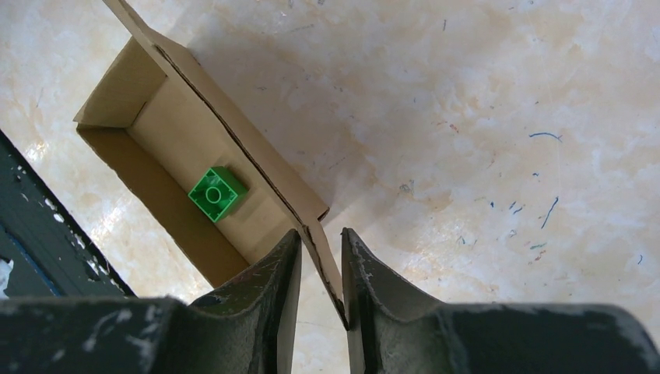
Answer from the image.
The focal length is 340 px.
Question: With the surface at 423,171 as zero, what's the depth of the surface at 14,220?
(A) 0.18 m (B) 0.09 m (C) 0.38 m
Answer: B

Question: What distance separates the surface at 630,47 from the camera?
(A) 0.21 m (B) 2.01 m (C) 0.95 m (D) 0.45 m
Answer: A

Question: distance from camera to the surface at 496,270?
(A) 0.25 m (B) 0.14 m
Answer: A

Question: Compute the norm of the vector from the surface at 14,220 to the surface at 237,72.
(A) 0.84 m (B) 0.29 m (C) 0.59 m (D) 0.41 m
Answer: B

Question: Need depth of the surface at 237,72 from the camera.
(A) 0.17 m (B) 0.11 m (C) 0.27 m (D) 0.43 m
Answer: C

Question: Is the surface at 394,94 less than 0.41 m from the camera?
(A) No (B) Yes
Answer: B

